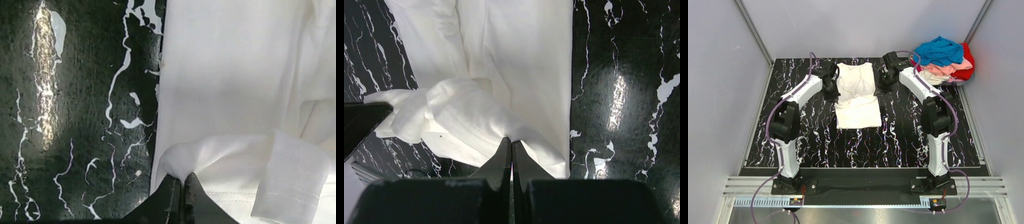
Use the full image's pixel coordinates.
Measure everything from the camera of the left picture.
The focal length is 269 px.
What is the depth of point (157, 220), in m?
0.079
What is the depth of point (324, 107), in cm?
21.6
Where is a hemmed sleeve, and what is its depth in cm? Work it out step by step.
Position in the image: (289, 180)
Endpoints: (264, 173), (320, 191)
Apparent span = √((320 − 264)² + (191 − 173)²) = 59 px
True span ≈ 3.3 cm
Depth = focal length × true span / apparent span = 269 × 3.3 / 59 = 15.0 cm
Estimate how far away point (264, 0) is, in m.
0.171
